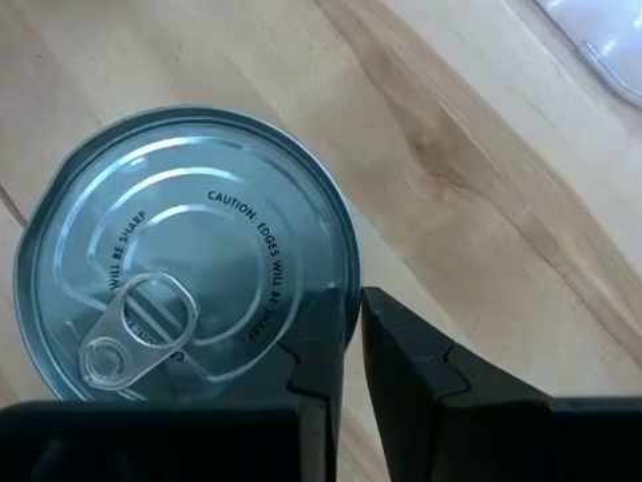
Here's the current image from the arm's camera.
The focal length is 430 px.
- camera-to-round silver pull-tab can at (189, 255) distance: 12.4 centimetres
- camera-to-pixel (630, 196) distance: 14.5 centimetres
- camera-to-pixel (415, 355) distance: 7.1 centimetres
- camera-to-pixel (90, 90) distance: 14.3 centimetres
